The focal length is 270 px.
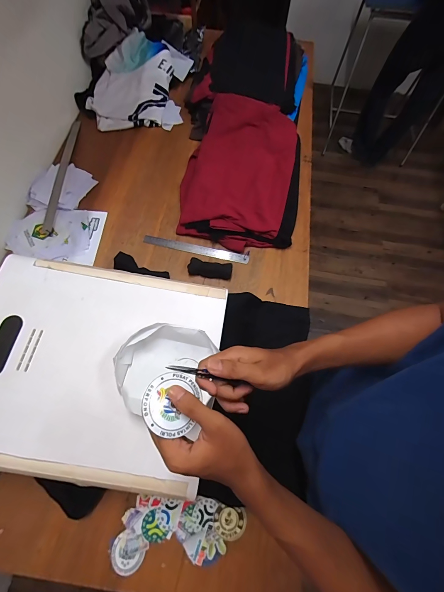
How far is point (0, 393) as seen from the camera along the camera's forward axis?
0.51 metres

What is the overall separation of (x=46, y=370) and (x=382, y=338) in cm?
58.6

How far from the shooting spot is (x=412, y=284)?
1727mm

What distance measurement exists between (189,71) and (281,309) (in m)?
1.06

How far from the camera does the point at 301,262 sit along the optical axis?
2.752 feet

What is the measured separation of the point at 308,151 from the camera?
100.6 cm

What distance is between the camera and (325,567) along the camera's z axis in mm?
277

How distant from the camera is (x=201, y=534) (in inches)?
22.36

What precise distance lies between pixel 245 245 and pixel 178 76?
807 mm

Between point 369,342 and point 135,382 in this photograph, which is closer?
point 369,342

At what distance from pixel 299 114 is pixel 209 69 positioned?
377 millimetres

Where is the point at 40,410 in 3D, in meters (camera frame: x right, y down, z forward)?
(-0.331, 0.208, 0.500)

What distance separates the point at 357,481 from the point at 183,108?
1234 mm

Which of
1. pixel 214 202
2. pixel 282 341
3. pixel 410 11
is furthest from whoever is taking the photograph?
pixel 410 11

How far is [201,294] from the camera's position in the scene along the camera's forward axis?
0.61 metres

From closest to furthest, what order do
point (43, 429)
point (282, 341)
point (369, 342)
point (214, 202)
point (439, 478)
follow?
1. point (439, 478)
2. point (369, 342)
3. point (43, 429)
4. point (282, 341)
5. point (214, 202)

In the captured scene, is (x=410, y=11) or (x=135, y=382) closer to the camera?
(x=135, y=382)

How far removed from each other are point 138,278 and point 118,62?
980 mm

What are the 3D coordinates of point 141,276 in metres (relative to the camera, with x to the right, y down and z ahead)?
(-0.181, -0.044, 0.616)

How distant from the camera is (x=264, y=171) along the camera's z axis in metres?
0.89

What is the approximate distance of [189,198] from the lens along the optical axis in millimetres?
871

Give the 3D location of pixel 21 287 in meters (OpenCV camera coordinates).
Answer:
(-0.427, -0.019, 0.584)
